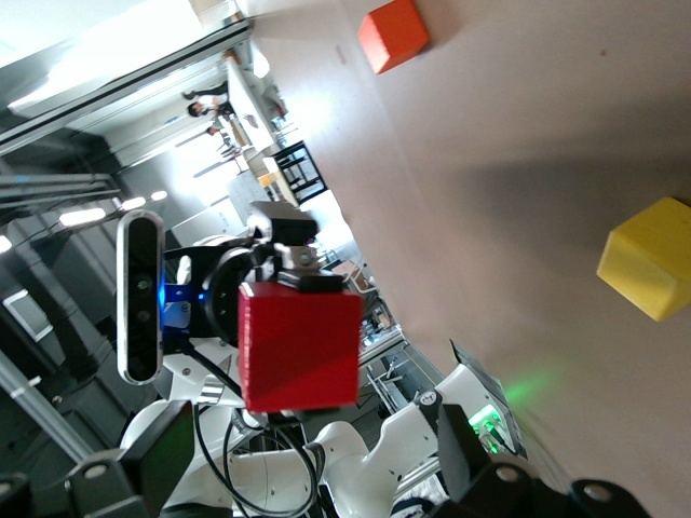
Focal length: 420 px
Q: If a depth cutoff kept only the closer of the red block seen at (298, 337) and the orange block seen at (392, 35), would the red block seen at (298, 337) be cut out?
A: No.
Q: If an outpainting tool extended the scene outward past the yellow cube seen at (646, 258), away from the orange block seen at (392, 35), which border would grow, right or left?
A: Right.
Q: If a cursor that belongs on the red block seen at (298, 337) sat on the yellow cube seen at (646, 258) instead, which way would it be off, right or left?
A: Right.
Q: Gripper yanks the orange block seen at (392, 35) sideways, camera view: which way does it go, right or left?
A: Left.
